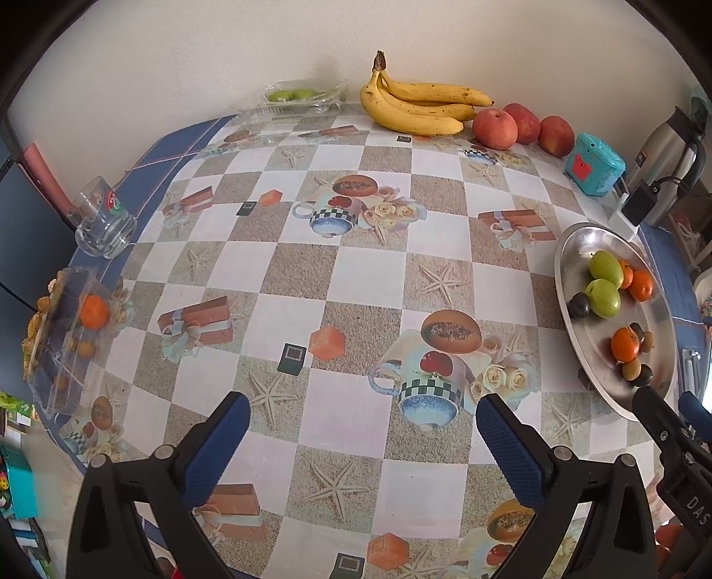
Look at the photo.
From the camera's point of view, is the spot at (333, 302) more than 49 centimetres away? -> nope
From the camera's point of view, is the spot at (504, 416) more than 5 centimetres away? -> yep
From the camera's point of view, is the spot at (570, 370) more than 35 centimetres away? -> nope
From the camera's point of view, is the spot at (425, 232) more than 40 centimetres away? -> nope
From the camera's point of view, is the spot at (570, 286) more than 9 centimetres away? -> yep
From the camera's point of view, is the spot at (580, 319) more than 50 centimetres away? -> nope
